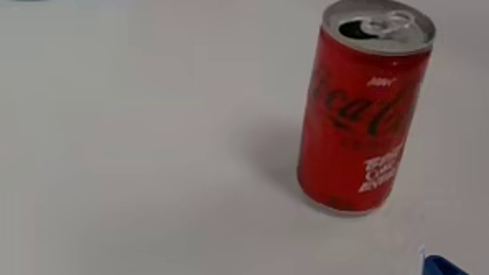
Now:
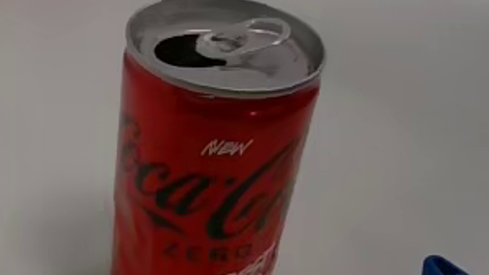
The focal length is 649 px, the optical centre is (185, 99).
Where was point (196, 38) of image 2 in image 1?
[360, 22]
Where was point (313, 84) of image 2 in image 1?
[428, 48]
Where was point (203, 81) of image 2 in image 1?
[367, 46]
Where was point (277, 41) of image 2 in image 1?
[407, 25]
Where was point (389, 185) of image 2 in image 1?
[479, 120]
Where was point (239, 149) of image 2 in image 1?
[387, 82]
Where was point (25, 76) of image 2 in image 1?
[215, 46]
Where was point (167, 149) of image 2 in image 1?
[346, 83]
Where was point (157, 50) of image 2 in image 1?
[340, 29]
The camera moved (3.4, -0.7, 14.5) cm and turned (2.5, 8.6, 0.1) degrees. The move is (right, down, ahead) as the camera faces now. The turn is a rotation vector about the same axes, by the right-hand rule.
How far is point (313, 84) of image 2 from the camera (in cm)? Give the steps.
Match in image 1: (428, 48)
Lens distortion: small
Corrected for the turn = (428, 48) rotated by (-2.5, -8.6, -0.1) degrees = (322, 78)
Disparity in x = 322 - 313 = 9 px, too small to triangulate
Depth ~ 16.0 cm
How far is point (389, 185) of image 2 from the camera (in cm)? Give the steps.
Match in image 1: (479, 120)
Lens distortion: small
Corrected for the turn = (479, 120) rotated by (-2.5, -8.6, -0.1) degrees = (369, 146)
Disparity in y = 146 - 185 = -39 px
Pixels from centre = 146 - 99 = 47 px
Depth = (focal length * move down - pixels from centre * move ahead) / disparity = (649 * (-0.7) - 47 * 14.5) / (-39) = (-454.3 - 681.5) / (-39) = -1135.8 / (-39) = 29.1 cm
